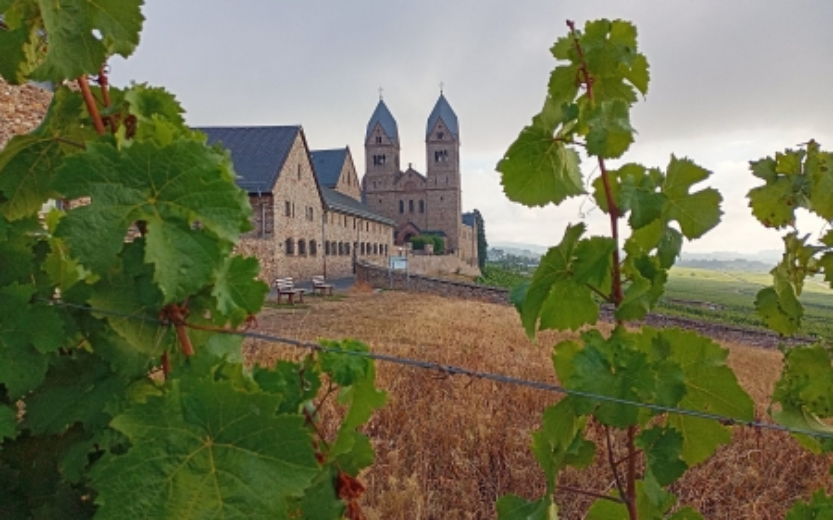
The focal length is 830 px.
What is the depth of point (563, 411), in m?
1.130
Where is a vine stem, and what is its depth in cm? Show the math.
Pixel: (615, 291)
Opposite edges: (571, 21), (634, 517)
Span in pixels = sqrt((634 - 571)**2 + (517 - 21)**2) = 500 px
Real span ~ 68.4 cm
Distance = focal length * real span / span in pixels = 830 * 68.4 / 500 = 113.5 cm
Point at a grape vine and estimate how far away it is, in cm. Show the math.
Pixel: (621, 284)
Opposite edges: (587, 24), (639, 517)
Span in pixels = sqrt((639 - 587)**2 + (517 - 24)**2) = 496 px
Real span ~ 67.6 cm
Distance = focal length * real span / span in pixels = 830 * 67.6 / 496 = 113.1 cm
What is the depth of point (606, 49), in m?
1.133
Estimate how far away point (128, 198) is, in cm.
108.8
